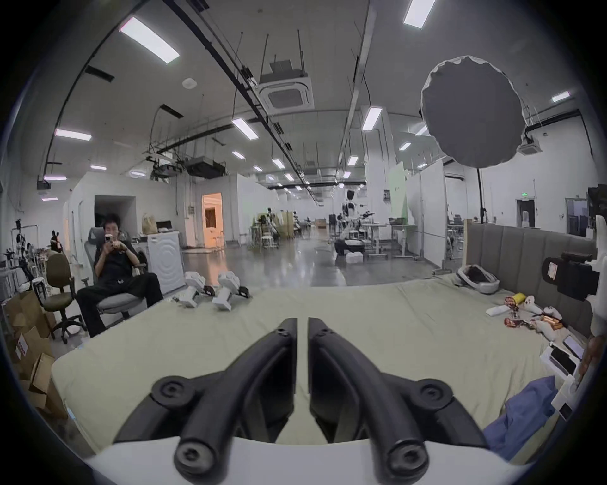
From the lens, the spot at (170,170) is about 541.0 centimetres away.
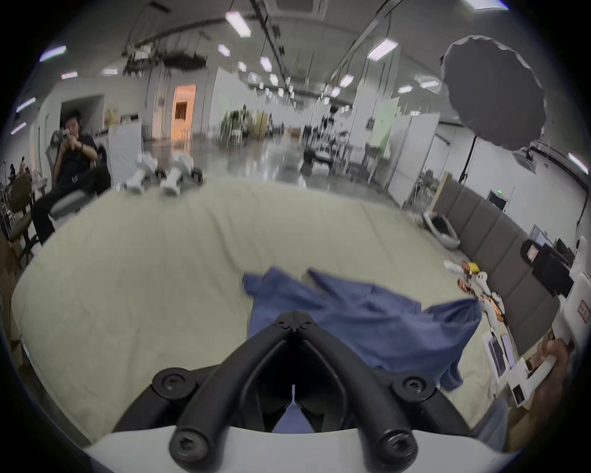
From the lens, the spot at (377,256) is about 52.6 centimetres away.
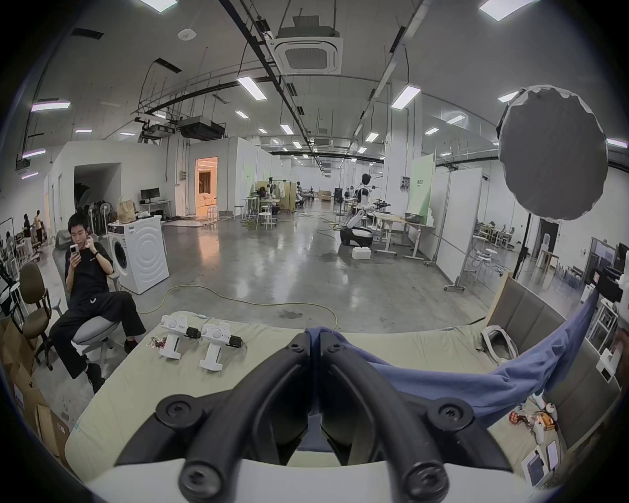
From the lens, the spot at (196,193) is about 600.8 centimetres away.
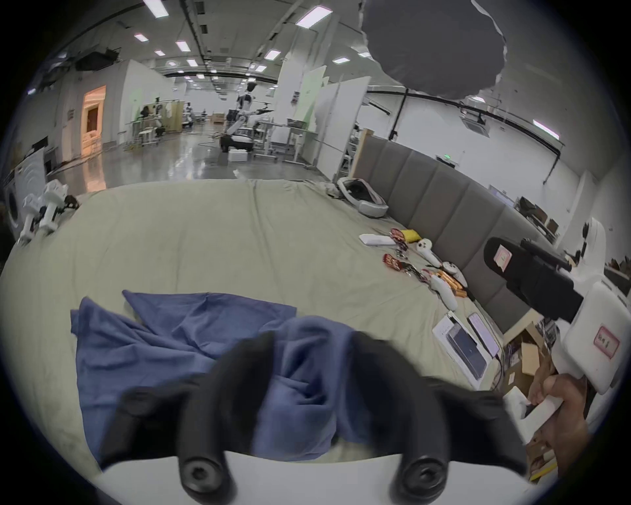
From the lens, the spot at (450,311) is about 43.8 centimetres away.
